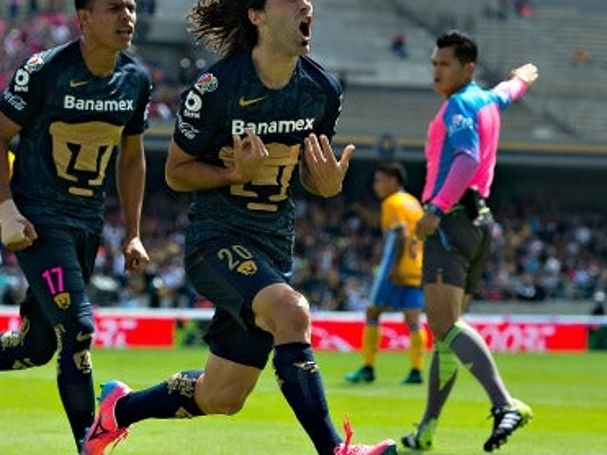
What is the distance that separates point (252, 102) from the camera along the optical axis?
8.03 m

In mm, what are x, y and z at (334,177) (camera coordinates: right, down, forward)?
(133, -214, 7840)

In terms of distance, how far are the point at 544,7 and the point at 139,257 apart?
176 feet

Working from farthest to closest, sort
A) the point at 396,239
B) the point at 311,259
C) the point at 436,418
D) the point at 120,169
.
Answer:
1. the point at 311,259
2. the point at 396,239
3. the point at 436,418
4. the point at 120,169

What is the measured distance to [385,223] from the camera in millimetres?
20676

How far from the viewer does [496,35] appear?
5436cm

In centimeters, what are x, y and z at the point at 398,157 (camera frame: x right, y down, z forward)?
(251, -184, 4842)

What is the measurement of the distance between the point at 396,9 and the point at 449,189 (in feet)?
148

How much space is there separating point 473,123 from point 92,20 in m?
3.37

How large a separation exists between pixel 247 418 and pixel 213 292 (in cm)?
685

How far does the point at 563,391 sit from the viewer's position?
2008 centimetres

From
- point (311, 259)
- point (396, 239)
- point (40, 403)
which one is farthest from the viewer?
point (311, 259)

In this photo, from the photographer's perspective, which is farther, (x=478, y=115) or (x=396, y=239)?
(x=396, y=239)

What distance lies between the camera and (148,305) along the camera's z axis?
128ft

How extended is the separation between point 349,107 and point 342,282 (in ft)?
22.5

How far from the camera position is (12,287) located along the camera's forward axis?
1464 inches

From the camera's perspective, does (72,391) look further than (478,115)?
No

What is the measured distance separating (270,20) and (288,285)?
3.94 ft

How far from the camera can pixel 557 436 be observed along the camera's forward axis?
13.3m

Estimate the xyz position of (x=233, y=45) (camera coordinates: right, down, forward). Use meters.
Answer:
(-0.32, -0.84, 8.44)

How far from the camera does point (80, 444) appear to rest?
872cm

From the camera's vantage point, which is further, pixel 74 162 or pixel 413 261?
pixel 413 261

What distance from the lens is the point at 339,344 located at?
31.4 metres
